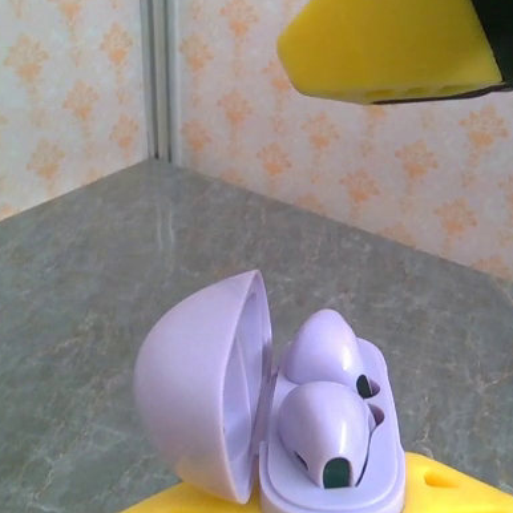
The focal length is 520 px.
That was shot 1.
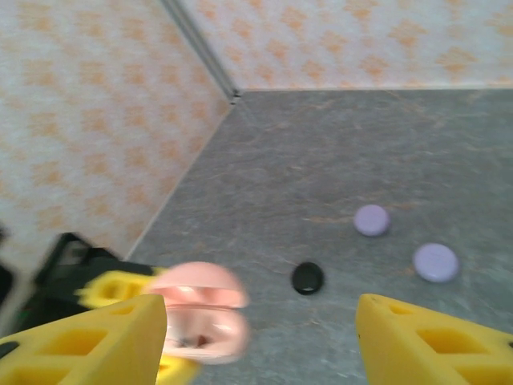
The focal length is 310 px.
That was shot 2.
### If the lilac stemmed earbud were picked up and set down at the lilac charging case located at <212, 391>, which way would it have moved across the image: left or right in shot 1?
left

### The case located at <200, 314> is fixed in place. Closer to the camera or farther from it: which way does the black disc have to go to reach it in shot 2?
closer

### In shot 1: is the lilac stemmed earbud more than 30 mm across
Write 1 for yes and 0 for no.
0

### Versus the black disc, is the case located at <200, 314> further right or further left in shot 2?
left

